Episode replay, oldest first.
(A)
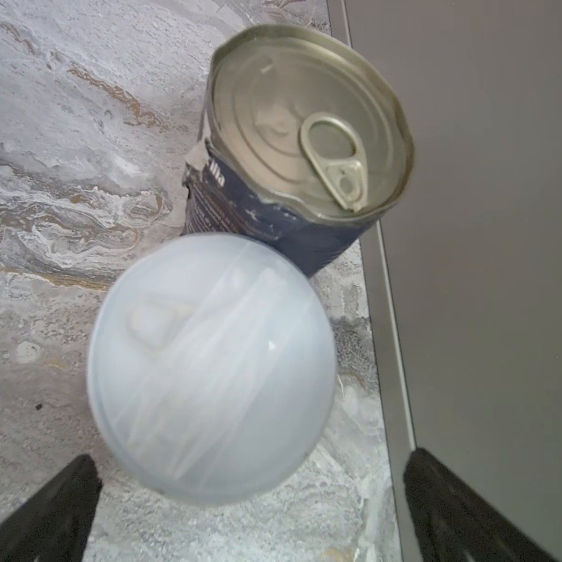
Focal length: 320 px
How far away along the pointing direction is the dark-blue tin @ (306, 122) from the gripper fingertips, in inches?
about 2.0 in
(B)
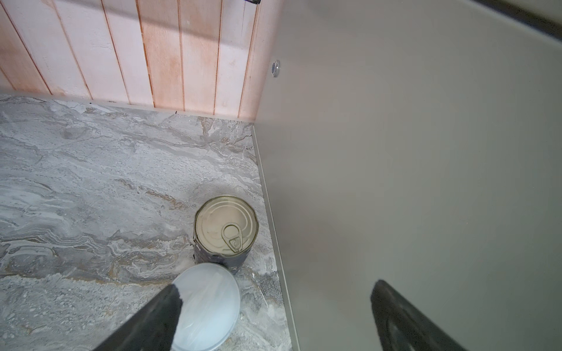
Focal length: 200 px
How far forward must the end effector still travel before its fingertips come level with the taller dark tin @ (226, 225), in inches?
about 4.8 in
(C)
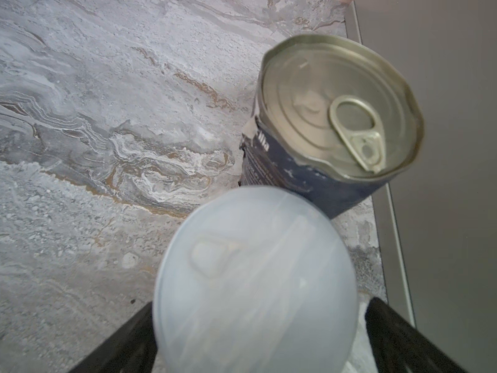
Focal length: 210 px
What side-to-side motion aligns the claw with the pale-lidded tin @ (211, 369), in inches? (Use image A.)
left by 0.4 in
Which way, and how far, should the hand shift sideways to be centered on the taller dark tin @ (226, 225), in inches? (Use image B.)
left by 2.1 in
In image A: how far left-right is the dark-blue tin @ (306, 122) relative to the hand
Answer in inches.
right by 0.8 in
